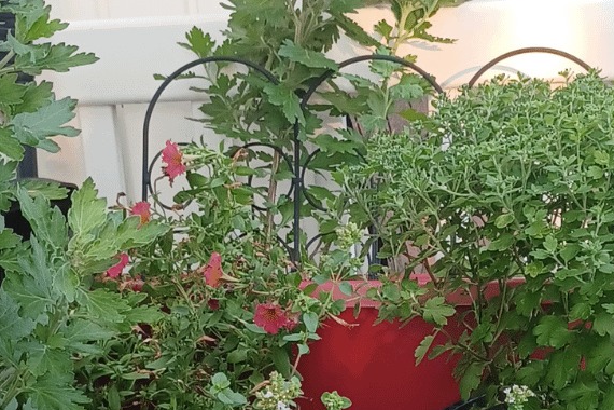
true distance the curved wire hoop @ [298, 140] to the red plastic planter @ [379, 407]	28 centimetres.
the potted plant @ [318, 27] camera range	158 centimetres.
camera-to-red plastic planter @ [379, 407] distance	138 centimetres.
